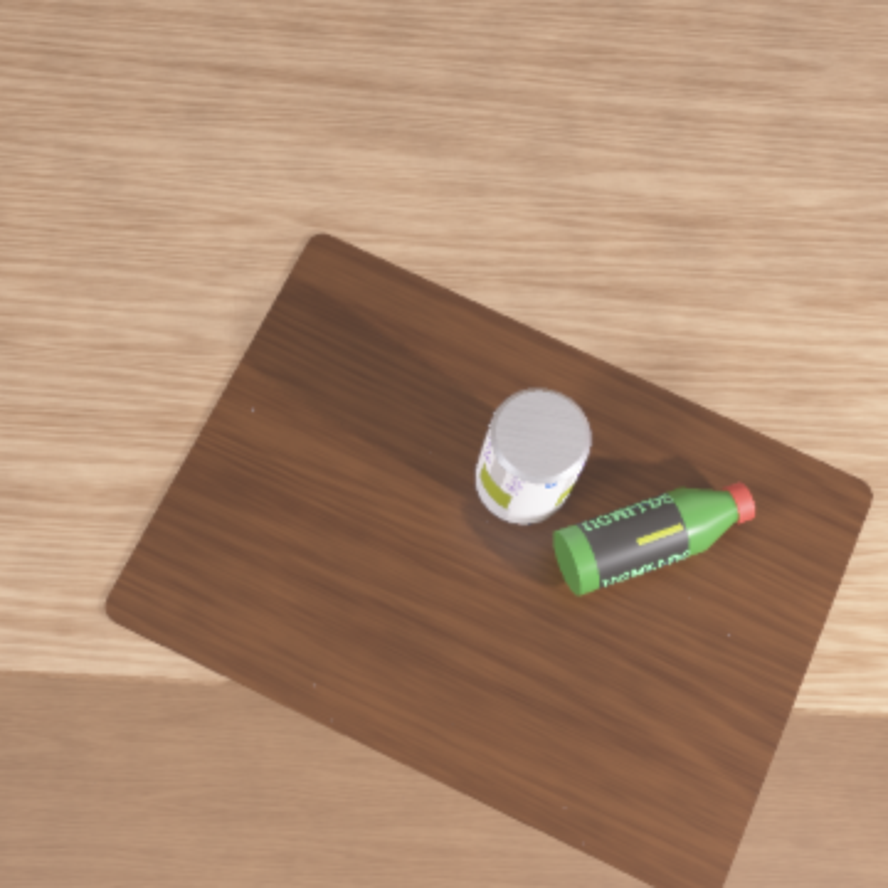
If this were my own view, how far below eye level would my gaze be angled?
About 70 degrees

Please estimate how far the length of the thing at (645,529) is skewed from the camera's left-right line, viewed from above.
About 21 degrees

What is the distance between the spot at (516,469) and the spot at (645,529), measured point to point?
About 12 cm

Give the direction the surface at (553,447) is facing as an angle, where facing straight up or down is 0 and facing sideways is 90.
About 0 degrees

